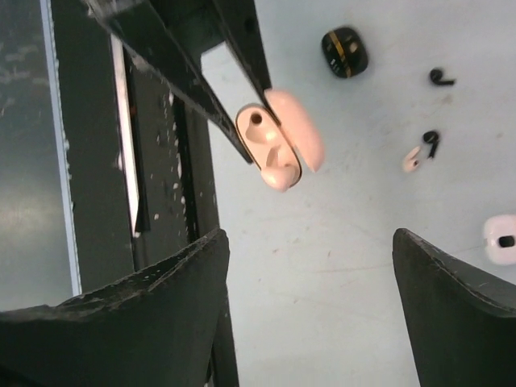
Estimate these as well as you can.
The black earbud seen at (437,72) vs the lid seen at (301,135), closer to tool tip?
a: the black earbud
b: the lid
b
Work out how far left or right the beige earbud seen at (411,161) is from the claw.
a: left: 0.110 meters
b: right: 0.110 meters
b
